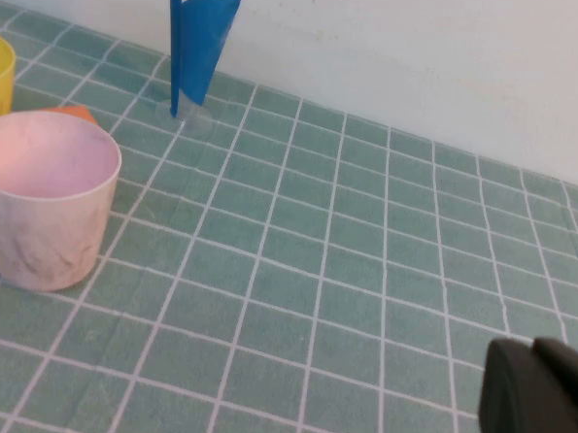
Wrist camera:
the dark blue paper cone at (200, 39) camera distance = 47.0 cm
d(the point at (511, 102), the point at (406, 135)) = 10.9 cm
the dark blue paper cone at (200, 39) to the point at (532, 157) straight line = 38.5 cm
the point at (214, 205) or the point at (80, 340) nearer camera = the point at (80, 340)
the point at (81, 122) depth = 35.4 cm
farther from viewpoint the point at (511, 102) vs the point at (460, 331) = the point at (511, 102)
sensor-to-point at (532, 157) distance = 64.3 cm
